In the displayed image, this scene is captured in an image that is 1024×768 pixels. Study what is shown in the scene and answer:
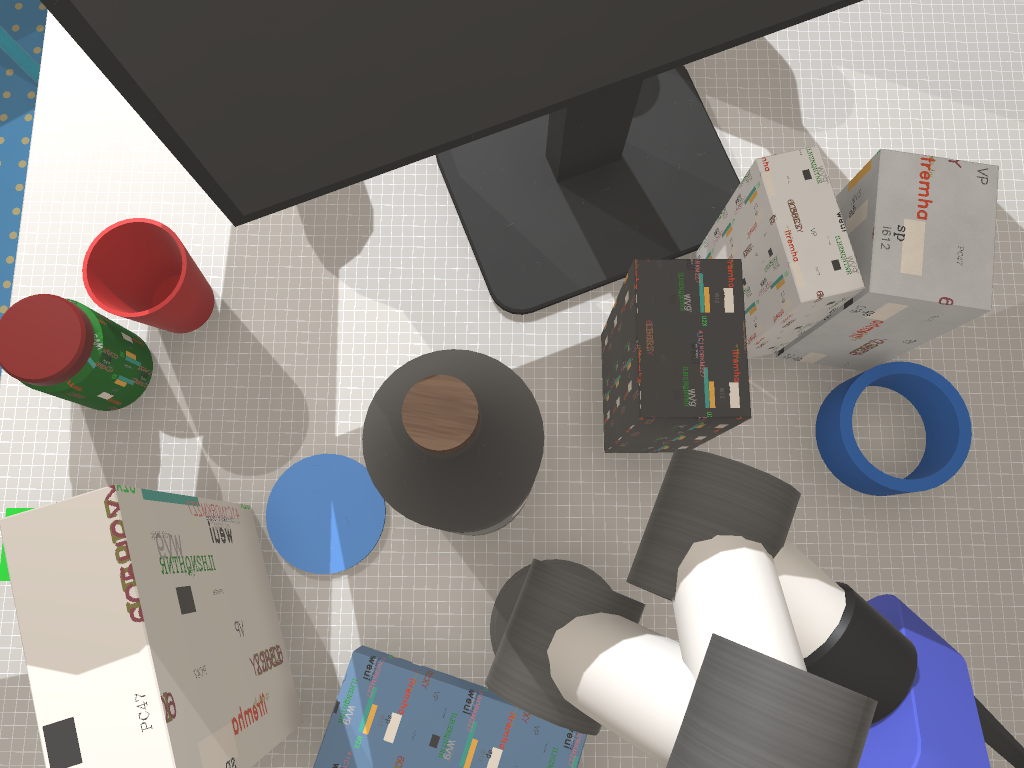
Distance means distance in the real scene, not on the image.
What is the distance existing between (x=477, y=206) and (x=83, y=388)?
1.035ft

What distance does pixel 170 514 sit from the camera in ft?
1.539

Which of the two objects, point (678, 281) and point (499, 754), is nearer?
point (678, 281)

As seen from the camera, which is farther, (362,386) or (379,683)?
(362,386)

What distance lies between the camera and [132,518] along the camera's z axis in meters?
0.419

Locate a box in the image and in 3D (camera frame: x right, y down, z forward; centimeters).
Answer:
(675, 356), at (9.2, -1.5, 46.9)

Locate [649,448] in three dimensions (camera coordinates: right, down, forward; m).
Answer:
(0.100, 0.047, 0.605)

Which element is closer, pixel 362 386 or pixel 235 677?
pixel 235 677

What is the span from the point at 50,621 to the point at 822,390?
533 millimetres

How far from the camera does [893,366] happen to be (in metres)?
0.599

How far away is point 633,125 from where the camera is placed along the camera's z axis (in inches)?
26.58

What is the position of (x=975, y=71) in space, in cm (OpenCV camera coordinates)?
(38.7, -26.1, 69.6)

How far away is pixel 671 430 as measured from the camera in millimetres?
511

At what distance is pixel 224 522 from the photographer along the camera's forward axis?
55.6cm

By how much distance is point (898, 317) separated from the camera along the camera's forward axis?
1.687ft

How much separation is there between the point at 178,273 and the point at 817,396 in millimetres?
507

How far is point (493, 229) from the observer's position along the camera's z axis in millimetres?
658

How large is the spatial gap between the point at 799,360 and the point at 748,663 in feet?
1.168
